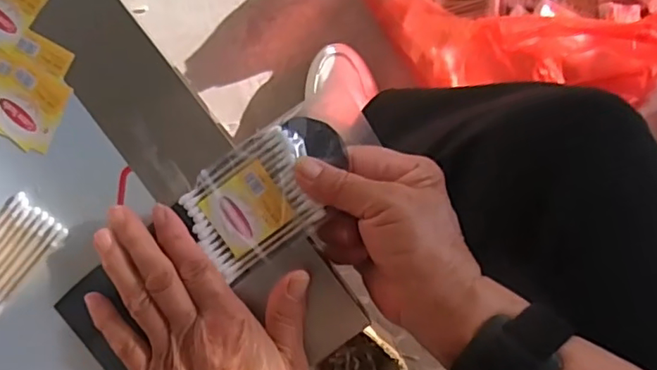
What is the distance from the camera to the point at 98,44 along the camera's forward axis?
33.2 cm

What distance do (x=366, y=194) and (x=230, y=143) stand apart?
88 mm

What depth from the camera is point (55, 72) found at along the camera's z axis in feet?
1.082

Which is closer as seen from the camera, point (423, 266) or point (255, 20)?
point (423, 266)

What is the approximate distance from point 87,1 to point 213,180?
133 mm

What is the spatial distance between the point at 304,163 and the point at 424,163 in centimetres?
6.7

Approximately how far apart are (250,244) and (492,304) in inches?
5.19

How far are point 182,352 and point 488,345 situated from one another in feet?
0.513

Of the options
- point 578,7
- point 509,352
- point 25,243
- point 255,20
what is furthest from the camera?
point 255,20

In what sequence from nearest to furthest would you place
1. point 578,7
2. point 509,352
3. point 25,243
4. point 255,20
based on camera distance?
1. point 509,352
2. point 25,243
3. point 578,7
4. point 255,20

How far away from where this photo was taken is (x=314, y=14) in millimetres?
802

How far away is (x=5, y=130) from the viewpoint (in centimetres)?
32.7

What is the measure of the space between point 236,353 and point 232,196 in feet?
0.293

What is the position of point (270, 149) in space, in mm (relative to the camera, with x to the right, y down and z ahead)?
(-34, -20, 323)

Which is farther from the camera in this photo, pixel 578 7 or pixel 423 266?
pixel 578 7

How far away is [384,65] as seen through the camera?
792 mm

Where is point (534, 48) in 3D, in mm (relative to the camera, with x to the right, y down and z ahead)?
(198, -131, 603)

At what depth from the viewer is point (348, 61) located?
759 millimetres

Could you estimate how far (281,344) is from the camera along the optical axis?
29.9cm

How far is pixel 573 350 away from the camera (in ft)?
0.870

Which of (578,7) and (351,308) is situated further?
(578,7)

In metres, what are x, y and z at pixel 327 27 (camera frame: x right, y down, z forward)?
(-0.007, -0.213, 0.801)

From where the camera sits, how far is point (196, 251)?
0.313 metres
